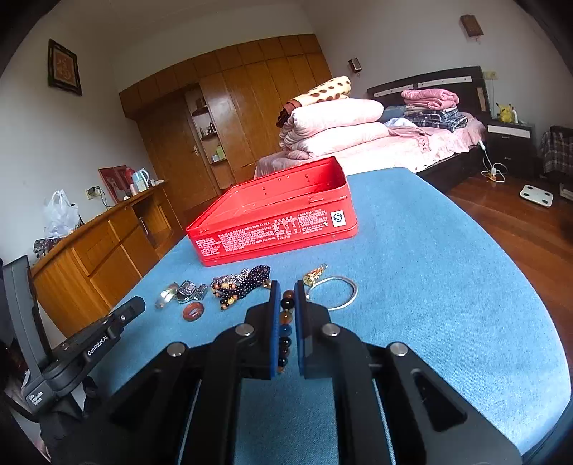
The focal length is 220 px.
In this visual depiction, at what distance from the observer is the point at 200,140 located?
338.8 centimetres

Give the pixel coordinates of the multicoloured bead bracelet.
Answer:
(285, 322)

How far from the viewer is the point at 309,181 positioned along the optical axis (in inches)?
18.63

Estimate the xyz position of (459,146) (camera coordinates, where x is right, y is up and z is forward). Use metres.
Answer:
(1.304, 0.668, 1.184)

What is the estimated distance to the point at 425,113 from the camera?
1291 mm

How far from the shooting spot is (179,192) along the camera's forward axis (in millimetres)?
3643

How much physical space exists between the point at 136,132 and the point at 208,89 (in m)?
1.479

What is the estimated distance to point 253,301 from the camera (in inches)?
8.91

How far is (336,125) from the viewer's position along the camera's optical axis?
1.166 metres

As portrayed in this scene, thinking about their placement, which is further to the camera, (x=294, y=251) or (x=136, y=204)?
(x=136, y=204)

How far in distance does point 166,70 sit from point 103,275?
3.481 meters

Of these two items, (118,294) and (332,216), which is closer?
(332,216)

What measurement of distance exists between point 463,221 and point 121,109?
4.060 meters

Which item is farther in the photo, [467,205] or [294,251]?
[467,205]

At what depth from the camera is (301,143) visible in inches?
49.28

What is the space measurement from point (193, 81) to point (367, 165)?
3228 millimetres

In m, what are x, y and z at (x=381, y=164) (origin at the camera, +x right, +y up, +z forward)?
(0.495, 0.373, 1.046)

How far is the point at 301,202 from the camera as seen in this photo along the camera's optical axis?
0.863 feet

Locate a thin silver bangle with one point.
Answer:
(340, 293)
